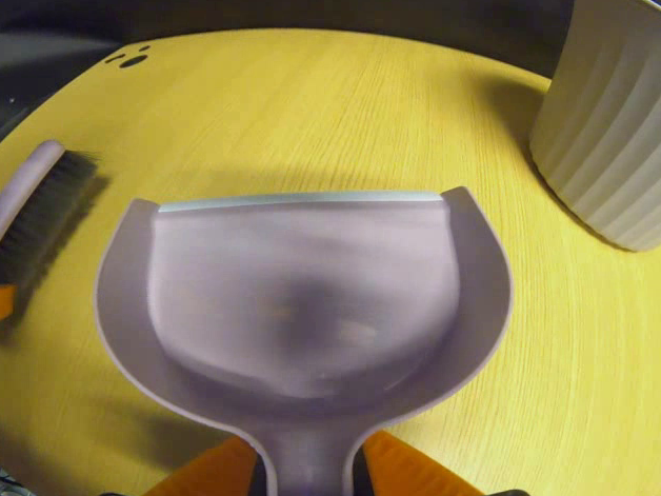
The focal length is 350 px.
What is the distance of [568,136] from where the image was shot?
211mm

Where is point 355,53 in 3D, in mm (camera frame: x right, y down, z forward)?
(43, -342, 436)

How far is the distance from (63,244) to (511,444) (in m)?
0.410

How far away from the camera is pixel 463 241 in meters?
0.175

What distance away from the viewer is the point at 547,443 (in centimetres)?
15.5

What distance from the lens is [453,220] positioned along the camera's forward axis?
0.185m

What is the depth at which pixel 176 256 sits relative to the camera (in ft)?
0.592

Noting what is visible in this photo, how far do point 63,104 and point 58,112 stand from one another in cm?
3.2

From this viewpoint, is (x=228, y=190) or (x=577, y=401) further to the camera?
(x=228, y=190)

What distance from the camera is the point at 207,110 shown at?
34.8 centimetres

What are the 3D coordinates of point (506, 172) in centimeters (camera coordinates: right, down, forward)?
(17.3, -8.8, 29.1)

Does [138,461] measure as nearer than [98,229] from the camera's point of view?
Yes

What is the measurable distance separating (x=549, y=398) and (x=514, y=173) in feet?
0.762

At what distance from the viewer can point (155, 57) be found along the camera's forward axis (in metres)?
0.484

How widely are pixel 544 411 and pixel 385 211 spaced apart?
18.7cm

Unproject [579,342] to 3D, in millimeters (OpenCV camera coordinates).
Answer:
(193, 75, 195)

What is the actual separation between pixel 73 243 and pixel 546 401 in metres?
0.415

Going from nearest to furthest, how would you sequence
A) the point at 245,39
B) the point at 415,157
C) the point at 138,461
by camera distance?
1. the point at 138,461
2. the point at 415,157
3. the point at 245,39

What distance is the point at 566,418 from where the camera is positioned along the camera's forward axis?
163 mm

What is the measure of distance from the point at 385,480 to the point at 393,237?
139 mm

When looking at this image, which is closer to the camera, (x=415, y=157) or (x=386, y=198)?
(x=386, y=198)

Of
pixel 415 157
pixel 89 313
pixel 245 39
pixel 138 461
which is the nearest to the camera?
pixel 138 461

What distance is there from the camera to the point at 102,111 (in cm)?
38.0
